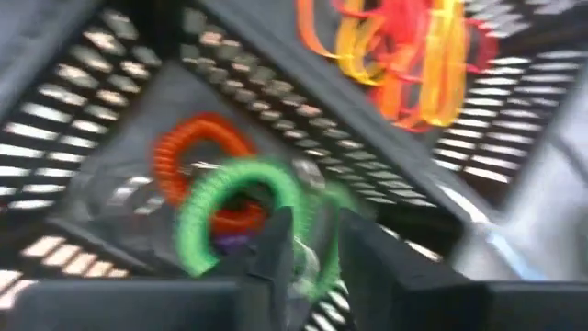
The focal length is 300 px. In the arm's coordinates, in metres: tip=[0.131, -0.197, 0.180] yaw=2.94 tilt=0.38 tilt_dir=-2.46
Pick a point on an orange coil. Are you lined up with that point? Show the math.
Orange coil: pixel (187, 146)
Where the gripper would land: (293, 199)
Error right in the picture ≈ -0.049 m
Error up in the picture ≈ 0.026 m
Picture right, in the arm's axes = (cos(yaw), sin(yaw)) = (cos(2.94), sin(2.94)) = (-0.980, 0.200)
Picture up, in the arm's axes = (-sin(yaw), cos(yaw)) = (-0.200, -0.980)
Move = error right * picture right + error up * picture up = -0.049 * (-0.980, 0.200) + 0.026 * (-0.200, -0.980) = (0.043, -0.035) m
Target = tip + move = (0.131, -0.197) + (0.043, -0.035) = (0.174, -0.232) m
Distance to move = sqrt(0.043^2 + (-0.035)^2) = 0.055 m
Lined up (within 0.02 m)? 0.055 >= 0.02, so no
